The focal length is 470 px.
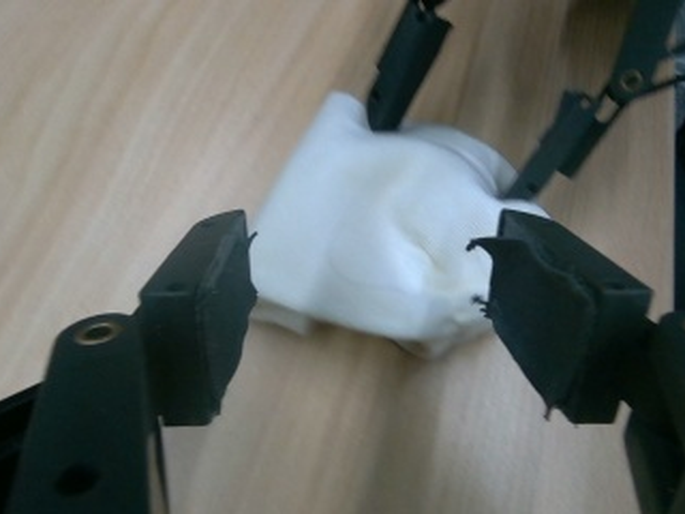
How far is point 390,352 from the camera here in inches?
5.73

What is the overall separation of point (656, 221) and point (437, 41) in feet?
0.33

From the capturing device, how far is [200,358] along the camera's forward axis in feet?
0.25

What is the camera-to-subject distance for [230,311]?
0.09m

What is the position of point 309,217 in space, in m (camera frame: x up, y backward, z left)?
(0.012, -0.140, 0.010)

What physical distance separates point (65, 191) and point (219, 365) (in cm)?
13.4

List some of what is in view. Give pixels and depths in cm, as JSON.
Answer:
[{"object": "cloth", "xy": [369, 223], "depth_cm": 13.7}]

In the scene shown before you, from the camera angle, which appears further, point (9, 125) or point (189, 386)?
point (9, 125)

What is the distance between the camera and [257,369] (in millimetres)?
144

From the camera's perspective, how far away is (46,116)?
0.637 ft

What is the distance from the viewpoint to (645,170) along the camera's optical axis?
0.17 m

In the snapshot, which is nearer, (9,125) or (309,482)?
(309,482)

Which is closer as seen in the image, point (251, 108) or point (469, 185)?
point (469, 185)

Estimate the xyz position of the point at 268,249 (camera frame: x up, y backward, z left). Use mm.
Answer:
(2, -137, 22)

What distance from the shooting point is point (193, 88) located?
19.8 cm

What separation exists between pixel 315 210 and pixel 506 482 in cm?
9.5

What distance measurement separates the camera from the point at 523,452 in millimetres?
132
